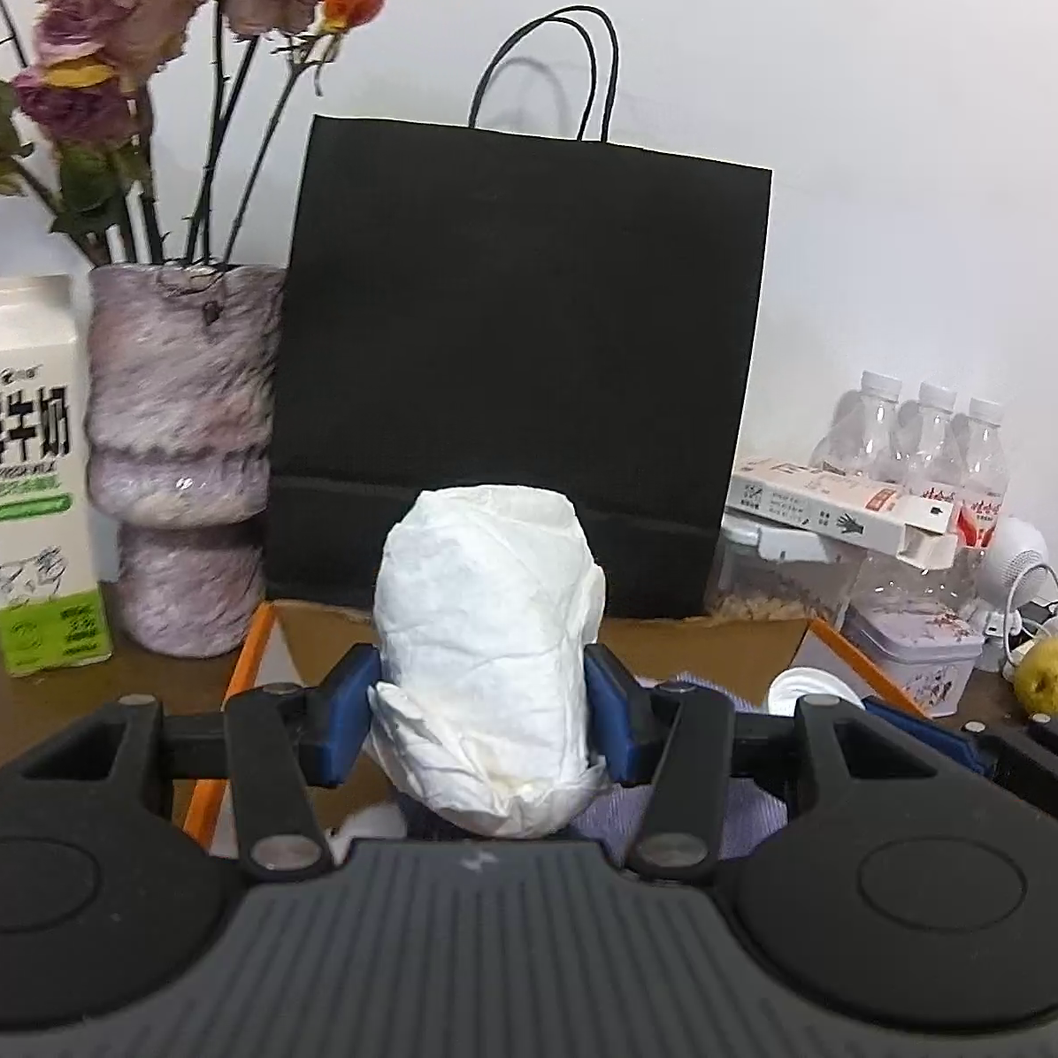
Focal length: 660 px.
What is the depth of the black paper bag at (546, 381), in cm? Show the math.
Actual span ≈ 24.5 cm
Opposite edges: (279, 353), (741, 402)
Span in the image = √((741 − 279)² + (402 − 353)²) = 465 px
Depth = focal length × actual span ÷ span in the image = 660 × 24.5 ÷ 465 = 34.8 cm
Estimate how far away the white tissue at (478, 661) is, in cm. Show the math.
Actual span ≈ 4.0 cm
Opposite edges: (384, 661), (581, 661)
Span in the image = 581 − 384 = 197 px
Depth = focal length × actual span ÷ span in the image = 660 × 4.0 ÷ 197 = 13.4 cm
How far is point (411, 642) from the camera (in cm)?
13.1
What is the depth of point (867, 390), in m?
0.420
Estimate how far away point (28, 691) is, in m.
0.311
